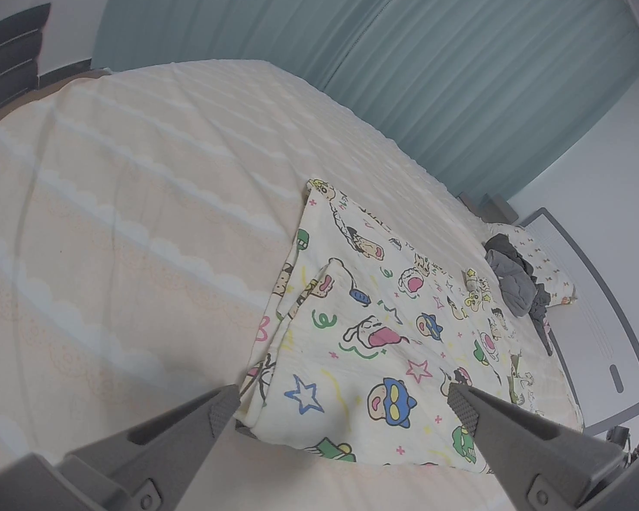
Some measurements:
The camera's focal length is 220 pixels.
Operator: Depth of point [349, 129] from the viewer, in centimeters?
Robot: about 71.4 cm
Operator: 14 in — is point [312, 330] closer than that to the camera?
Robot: yes
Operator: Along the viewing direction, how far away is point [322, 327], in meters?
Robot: about 0.166 m
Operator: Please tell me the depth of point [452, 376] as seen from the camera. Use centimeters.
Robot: about 18.5 cm
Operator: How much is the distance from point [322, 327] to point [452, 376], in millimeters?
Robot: about 151 mm
